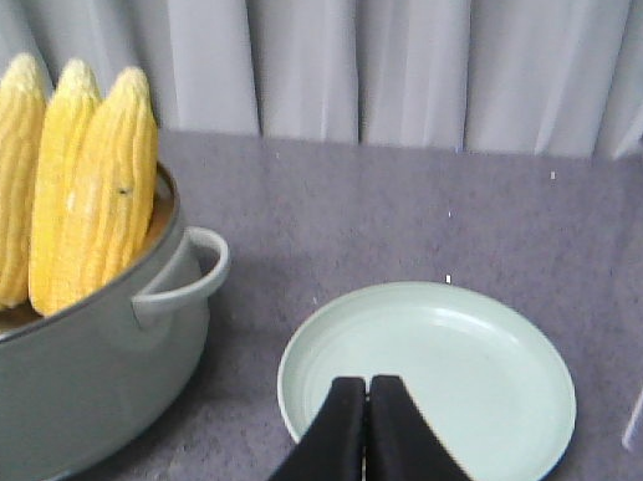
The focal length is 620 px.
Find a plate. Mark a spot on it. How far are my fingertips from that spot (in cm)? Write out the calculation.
Where the fingertips would meet: at (369, 422), depth ≈ 12.0 cm
Plate: at (489, 383), depth ≈ 43.6 cm
Ahead = object depth - fingertip depth = 43.6 - 12.0 = 31.6 cm
Right of the fingertips ≈ 8.5 cm
Down from the fingertips ≈ 5.2 cm
Total distance = sqrt(ahead^2 + right^2 + down^2) = sqrt(31.6^2 + 8.5^2 + 5.2^2) = 33.1 cm
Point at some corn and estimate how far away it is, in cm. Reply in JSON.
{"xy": [11, 119], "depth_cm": 41.2}
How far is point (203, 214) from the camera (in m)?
0.617
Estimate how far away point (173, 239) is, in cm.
36.4
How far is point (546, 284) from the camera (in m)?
0.543
